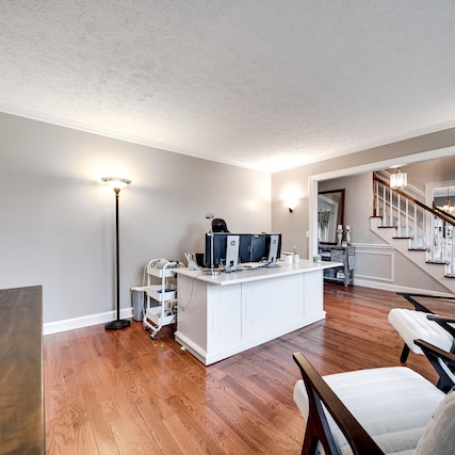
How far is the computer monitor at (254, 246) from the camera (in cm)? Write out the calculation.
Edge pixels: (256, 234), (256, 262)
Real span ≈ 34.5 cm
Span in the image = 262 − 234 = 28 px
Focal length ≈ 250 px
Distance = focal length × real span ÷ span in the image = 250 × 34.5 ÷ 28 = 308.0 cm
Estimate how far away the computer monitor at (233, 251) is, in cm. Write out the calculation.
Edge pixels: (233, 235), (231, 271)
Real span ≈ 39.6 cm
Span in the image = √((233 − 231)² + (271 − 235)²) = 36 px
Distance = focal length × real span ÷ span in the image = 250 × 39.6 ÷ 36 = 275.0 cm
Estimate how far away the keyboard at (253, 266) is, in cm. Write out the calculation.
Edge pixels: (238, 267), (265, 265)
Real span ≈ 35.4 cm
Span in the image = √((265 − 238)² + (267 − 265)²) = 27 px
Distance = focal length × real span ÷ span in the image = 250 × 35.4 ÷ 27 = 327.8 cm
